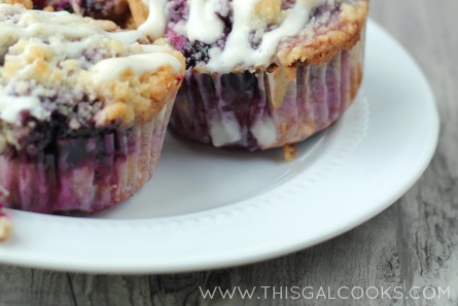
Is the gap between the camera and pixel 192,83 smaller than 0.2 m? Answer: No
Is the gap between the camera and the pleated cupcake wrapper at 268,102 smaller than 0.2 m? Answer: No
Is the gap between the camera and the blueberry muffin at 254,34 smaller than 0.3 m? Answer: No
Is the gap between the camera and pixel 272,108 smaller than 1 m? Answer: Yes
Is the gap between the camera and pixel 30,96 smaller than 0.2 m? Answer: No
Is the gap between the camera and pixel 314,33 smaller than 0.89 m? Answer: Yes
